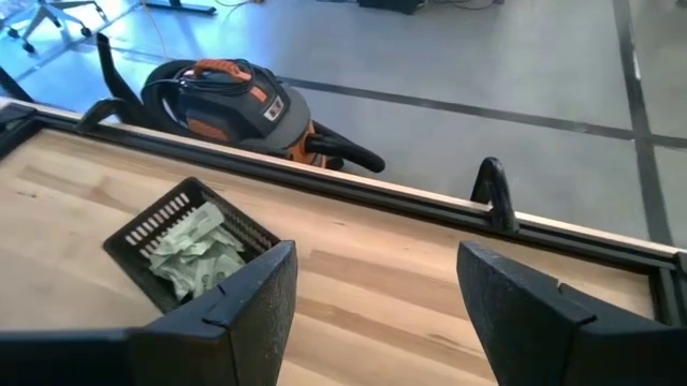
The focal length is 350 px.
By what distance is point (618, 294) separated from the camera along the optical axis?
0.329 metres

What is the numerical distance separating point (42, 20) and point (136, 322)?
3.929 m

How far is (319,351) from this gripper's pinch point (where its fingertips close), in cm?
24.6

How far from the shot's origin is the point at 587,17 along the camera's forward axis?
2415 mm

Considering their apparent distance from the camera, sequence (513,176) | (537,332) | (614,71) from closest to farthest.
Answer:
1. (537,332)
2. (513,176)
3. (614,71)

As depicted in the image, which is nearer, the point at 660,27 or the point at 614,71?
the point at 614,71

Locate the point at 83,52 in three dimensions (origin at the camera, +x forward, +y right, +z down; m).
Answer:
(2.615, -2.020, -1.072)

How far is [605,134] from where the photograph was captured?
1.687 m

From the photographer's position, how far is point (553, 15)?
2.465 meters

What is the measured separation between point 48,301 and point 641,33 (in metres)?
3.090

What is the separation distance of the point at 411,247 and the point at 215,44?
2719 mm

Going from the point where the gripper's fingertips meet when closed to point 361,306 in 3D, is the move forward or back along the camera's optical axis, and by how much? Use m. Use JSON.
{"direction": "forward", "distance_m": 0.232}

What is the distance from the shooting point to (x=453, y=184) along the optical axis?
5.102 feet

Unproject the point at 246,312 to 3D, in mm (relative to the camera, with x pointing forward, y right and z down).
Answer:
(66, -20, 23)

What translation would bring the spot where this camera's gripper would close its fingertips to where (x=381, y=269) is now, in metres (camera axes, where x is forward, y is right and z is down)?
(0.254, 0.023, 0.061)

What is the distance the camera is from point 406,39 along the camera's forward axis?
241.0cm

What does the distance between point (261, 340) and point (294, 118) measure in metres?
1.167

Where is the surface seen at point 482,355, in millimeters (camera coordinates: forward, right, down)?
(305, 117, 142)

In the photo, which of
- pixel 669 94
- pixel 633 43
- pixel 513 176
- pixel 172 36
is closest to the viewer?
pixel 513 176

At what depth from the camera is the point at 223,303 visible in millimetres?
67

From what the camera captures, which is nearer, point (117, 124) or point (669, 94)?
point (117, 124)

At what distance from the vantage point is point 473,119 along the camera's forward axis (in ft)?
6.003

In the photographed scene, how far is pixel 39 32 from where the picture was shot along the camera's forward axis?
2874 mm

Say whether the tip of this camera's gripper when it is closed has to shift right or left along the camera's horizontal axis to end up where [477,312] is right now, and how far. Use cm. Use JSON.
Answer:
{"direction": "right", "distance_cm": 2.4}

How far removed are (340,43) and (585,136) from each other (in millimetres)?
1627

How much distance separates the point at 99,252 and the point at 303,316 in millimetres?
262

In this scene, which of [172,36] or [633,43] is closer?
[633,43]
